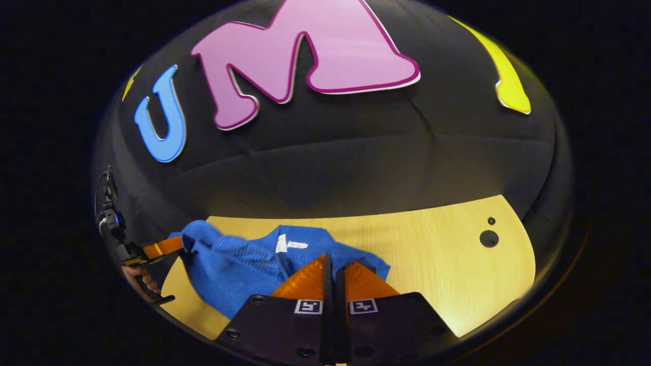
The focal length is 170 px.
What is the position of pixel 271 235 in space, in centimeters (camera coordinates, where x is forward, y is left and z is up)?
(39.3, 14.6, -14.5)

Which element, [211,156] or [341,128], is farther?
[211,156]

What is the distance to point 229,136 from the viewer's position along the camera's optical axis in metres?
0.26

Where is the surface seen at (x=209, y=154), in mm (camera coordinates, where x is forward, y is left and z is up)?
(301, 276, 86)

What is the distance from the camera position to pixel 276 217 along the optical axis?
46.7cm

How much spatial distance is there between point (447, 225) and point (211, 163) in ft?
1.94

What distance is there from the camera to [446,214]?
12.47 inches

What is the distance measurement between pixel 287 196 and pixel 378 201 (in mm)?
214

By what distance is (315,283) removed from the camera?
0.09 meters

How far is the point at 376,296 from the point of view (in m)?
0.07

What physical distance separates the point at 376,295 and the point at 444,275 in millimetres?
254

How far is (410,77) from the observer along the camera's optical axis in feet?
0.48

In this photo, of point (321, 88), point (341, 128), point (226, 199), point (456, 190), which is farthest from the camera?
point (226, 199)

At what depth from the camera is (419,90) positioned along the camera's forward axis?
0.529ft

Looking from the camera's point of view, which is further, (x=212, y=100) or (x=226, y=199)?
(x=226, y=199)

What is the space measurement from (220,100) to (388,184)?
37.0cm

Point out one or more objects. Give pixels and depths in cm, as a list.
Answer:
- small white label (285, 245): 35.8 cm
- pale wooden table (432, 254): 24.7 cm

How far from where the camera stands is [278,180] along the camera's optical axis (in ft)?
1.12
